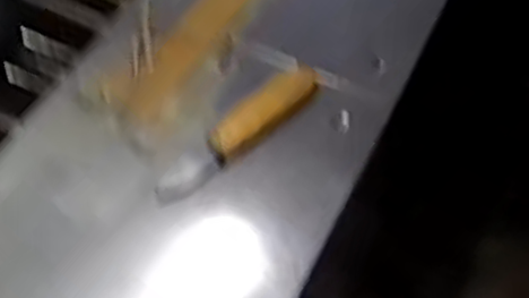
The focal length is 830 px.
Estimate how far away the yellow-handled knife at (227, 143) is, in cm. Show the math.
Edge pixels: (156, 193), (315, 71)
Actual span across the line of sight ≈ 14.9 cm
Span in pixels = sqrt((315 - 156)^2 + (193 - 71)^2) = 200 px
Depth = focal length * actual span / span in pixels = 830 * 14.9 / 200 = 61.8 cm
